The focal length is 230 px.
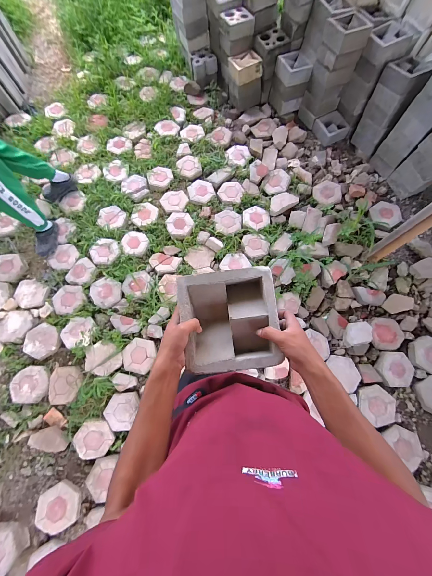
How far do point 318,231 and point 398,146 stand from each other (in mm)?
785

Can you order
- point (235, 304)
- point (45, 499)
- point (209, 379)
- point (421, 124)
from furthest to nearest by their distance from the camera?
point (421, 124), point (45, 499), point (209, 379), point (235, 304)

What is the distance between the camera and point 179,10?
183.9 centimetres

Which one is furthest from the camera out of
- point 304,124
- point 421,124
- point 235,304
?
point 304,124

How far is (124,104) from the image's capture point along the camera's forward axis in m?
2.040

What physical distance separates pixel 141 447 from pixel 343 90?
2.425 meters

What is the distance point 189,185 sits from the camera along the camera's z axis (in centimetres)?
185.2

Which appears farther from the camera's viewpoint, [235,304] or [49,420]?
[49,420]

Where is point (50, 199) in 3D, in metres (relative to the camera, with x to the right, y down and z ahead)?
(-1.220, -0.655, 1.720)

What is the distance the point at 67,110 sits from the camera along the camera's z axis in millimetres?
2069

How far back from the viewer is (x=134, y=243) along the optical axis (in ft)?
5.515

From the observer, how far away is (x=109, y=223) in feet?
5.644

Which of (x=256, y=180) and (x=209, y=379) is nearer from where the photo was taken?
(x=209, y=379)

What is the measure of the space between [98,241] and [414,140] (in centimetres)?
218.4

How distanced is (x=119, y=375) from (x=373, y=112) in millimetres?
2469

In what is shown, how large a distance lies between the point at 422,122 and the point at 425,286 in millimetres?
993

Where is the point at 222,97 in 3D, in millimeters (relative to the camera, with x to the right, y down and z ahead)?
(60, -1703, 2088)

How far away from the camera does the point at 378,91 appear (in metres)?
1.577

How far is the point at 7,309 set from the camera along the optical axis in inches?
59.71

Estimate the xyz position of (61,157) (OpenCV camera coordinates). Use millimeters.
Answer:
(-1278, -1074, 1926)

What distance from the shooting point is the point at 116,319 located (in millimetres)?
1495

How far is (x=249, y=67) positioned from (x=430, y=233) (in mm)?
1811

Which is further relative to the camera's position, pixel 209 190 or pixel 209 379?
pixel 209 190
